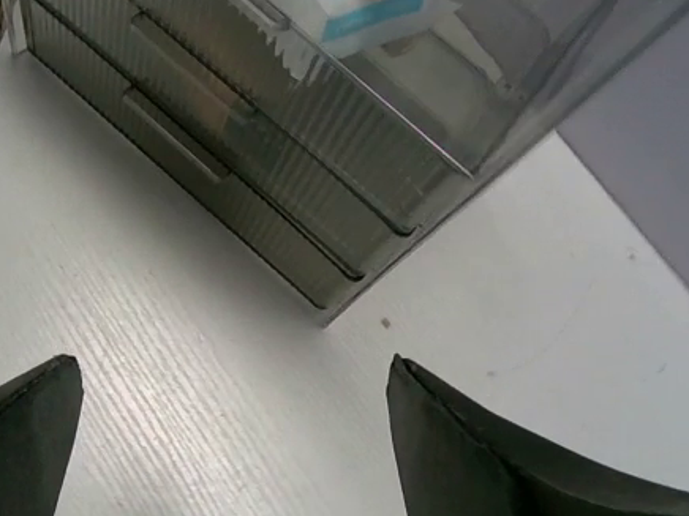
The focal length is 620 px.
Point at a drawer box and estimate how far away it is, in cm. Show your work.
Location: (124, 104)
Opposite edges: (24, 21), (345, 299)
Apparent span = √((345 - 24)² + (299 - 21)²) = 425 px
True span ≈ 24.2 cm
Distance = focal length · true span / apparent span = 620 · 24.2 / 425 = 35.3 cm
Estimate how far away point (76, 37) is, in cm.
32.5
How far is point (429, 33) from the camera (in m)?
0.235
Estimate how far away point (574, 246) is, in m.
0.431
